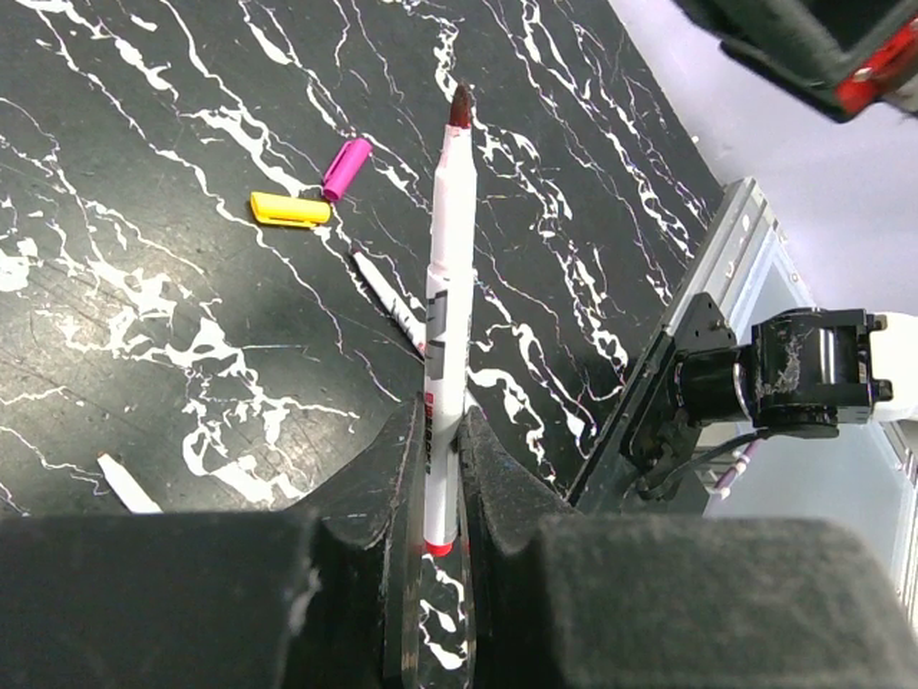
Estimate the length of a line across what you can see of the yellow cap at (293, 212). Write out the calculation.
Actual span ~ 4.2 cm
Endpoints: (251, 206), (329, 217)
Span in the image = sqrt((329 - 251)**2 + (217 - 206)**2) = 79 px
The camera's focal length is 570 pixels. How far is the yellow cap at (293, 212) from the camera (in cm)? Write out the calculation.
Depth = focal length * actual span / span in the image = 570 * 4.2 / 79 = 30.3 cm
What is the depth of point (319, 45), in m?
0.334
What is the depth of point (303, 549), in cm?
4.0
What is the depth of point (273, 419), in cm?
28.5
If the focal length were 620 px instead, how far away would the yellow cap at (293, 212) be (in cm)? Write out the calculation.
Depth = focal length * actual span / span in the image = 620 * 4.2 / 79 = 33.0 cm
